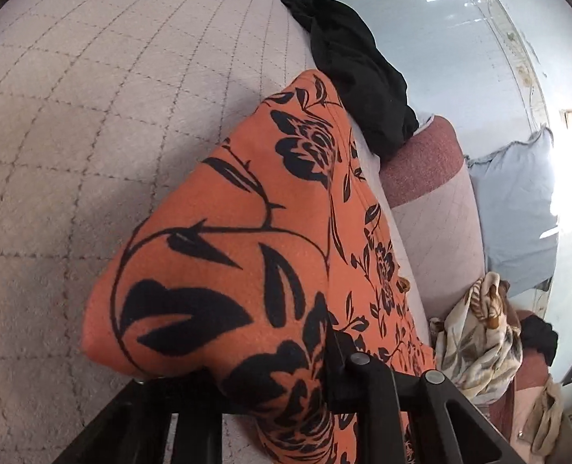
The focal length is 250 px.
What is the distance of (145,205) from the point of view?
0.314 ft

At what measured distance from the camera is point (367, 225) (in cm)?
22.7

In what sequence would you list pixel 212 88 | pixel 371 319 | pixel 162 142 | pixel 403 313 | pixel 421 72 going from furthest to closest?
pixel 421 72 > pixel 403 313 > pixel 371 319 > pixel 212 88 > pixel 162 142

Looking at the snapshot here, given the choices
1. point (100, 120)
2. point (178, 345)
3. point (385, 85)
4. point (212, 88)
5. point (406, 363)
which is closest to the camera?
point (178, 345)

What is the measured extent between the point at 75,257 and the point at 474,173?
0.77 metres

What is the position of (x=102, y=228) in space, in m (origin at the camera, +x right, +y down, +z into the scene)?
(-0.071, -0.003, 0.078)

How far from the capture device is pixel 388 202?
491 mm

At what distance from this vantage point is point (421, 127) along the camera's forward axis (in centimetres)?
46.7

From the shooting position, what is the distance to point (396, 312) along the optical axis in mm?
257

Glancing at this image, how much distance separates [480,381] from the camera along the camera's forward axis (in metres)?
0.43

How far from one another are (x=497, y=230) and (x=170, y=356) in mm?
827

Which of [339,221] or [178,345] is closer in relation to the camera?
[178,345]

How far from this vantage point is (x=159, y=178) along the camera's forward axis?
0.10m

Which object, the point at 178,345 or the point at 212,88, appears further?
the point at 212,88

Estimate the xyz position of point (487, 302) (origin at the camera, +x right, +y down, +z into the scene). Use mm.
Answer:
(555, 183, 500)

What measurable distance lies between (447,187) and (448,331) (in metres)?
0.38

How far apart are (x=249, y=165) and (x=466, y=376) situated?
2.467 feet

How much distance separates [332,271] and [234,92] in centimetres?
14.5

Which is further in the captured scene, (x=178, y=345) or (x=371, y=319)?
(x=371, y=319)

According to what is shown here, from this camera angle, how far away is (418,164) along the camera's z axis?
0.45m

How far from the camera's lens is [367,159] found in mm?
382

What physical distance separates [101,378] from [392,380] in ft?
0.34

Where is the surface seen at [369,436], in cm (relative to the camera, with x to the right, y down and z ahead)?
(2.0, 4.8, 4.2)
